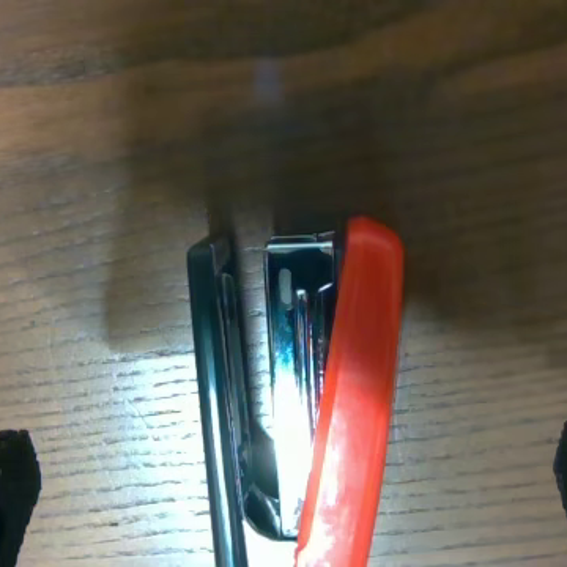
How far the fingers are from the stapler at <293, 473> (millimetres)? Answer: 16 millimetres
